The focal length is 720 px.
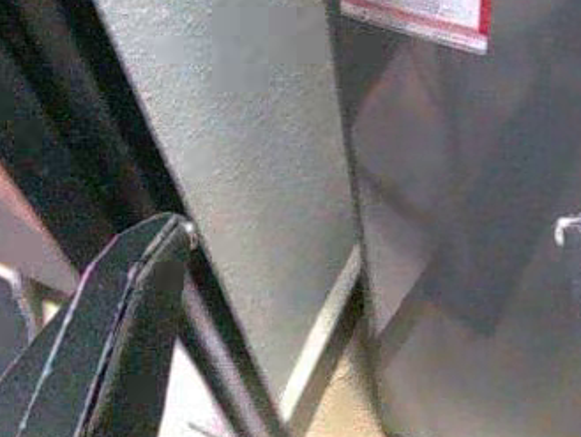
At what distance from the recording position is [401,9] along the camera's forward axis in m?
0.325

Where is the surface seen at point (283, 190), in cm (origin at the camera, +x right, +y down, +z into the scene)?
(-0.6, -2.6, 65.1)

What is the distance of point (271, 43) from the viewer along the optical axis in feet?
1.824

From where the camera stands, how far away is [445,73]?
33.5 cm

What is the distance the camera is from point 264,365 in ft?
2.377

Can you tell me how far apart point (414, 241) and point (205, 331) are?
0.241m

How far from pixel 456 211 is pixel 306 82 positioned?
0.250 m

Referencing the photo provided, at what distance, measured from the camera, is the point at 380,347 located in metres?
0.660

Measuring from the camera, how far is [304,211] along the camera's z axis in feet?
2.290

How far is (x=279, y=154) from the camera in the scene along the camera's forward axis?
0.624 metres

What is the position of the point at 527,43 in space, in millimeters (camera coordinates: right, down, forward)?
(100, -73, 292)

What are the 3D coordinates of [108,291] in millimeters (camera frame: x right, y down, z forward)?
(-21, 8, 88)

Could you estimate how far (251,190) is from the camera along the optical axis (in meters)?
0.604

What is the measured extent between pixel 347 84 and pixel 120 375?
0.338 metres

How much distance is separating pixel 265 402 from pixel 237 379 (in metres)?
0.055

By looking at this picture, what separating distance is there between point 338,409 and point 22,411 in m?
0.839

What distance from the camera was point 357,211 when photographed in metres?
0.514

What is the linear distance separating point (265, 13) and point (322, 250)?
290mm
